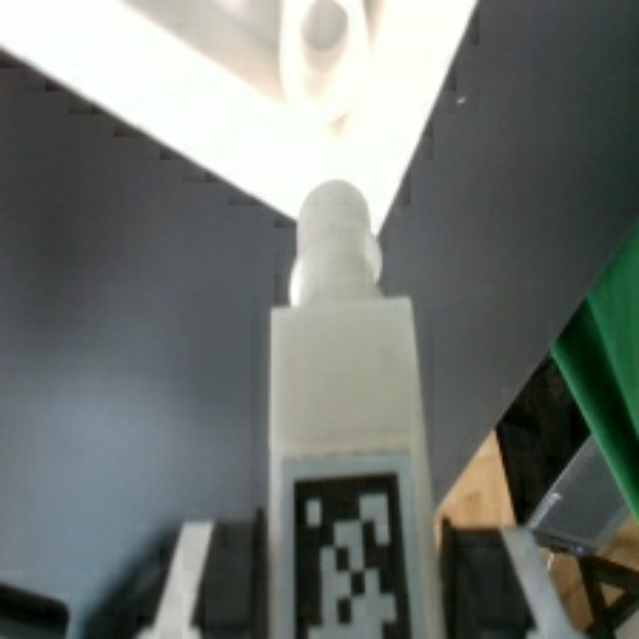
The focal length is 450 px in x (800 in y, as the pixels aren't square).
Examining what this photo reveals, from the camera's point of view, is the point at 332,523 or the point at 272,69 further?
the point at 272,69

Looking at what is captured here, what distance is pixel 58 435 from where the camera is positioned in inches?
11.59

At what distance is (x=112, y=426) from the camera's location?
29.5cm

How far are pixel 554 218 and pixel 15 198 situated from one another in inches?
11.00

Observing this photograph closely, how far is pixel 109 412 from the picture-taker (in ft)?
0.949

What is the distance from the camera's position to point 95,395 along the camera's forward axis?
28.2 centimetres

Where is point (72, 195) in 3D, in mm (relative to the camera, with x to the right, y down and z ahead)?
(-123, -33, 222)

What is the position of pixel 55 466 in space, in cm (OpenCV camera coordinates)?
(-18.3, 5.8, 30.8)

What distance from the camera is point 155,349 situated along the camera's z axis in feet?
0.886

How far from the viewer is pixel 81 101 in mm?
203

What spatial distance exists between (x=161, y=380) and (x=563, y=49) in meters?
0.242

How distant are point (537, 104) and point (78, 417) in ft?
0.939

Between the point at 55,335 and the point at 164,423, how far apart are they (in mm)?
71

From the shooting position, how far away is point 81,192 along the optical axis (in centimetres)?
22.2

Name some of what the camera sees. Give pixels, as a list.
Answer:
- rounded peg [338, 229]
- held leg [349, 415]

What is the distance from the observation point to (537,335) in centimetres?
28.8

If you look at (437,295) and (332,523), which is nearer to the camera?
(332,523)

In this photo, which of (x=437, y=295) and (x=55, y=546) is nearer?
(x=437, y=295)
